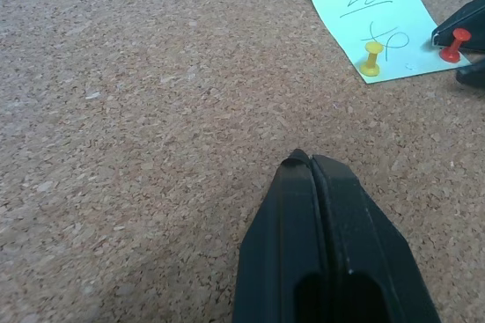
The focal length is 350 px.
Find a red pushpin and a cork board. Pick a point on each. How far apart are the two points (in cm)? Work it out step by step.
Red pushpin: at (451, 55), depth ≈ 14.6 cm
Cork board: at (165, 50), depth ≈ 13.6 cm
Offset across the image ≈ 11.8 cm
Depth offset = 14.6 - 13.6 = 1.0 cm
Distance = √(offset across the image² + depth offset²) = √(11.8² + 1.0²) = 11.8 cm
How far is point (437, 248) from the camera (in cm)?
9.4
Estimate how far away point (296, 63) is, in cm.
13.7
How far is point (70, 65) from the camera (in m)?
0.126
